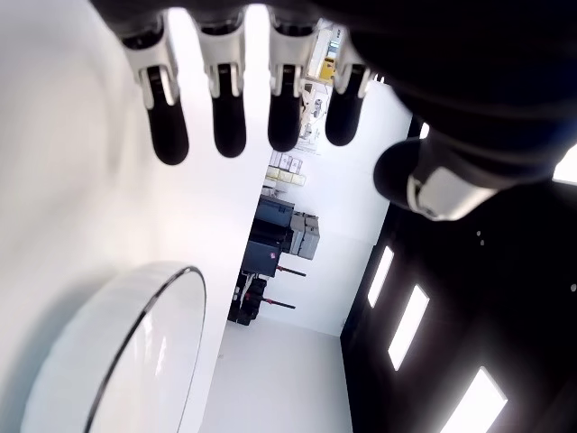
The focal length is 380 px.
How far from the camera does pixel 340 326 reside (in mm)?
5304

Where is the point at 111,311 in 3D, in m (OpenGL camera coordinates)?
(-0.049, -0.026, -0.094)

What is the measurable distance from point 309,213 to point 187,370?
457.7 cm

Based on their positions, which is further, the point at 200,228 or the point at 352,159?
the point at 352,159

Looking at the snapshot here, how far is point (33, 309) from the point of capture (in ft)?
0.318

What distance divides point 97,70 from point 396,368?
4.253 meters

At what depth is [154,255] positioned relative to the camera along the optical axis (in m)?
0.196

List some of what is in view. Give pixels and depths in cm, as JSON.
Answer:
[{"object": "table", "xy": [63, 180], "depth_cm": 10.3}]

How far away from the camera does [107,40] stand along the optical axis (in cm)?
10.2

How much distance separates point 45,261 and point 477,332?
3.510 meters

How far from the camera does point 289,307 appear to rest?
513.5 centimetres

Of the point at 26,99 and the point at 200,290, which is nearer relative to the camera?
the point at 26,99

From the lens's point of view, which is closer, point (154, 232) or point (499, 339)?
point (154, 232)

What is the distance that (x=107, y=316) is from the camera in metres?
0.092

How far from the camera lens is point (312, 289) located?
5.068 meters

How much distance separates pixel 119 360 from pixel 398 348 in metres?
4.243

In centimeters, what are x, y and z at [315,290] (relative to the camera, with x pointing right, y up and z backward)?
(38.8, -98.6, -507.9)

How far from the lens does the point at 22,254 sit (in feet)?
0.291
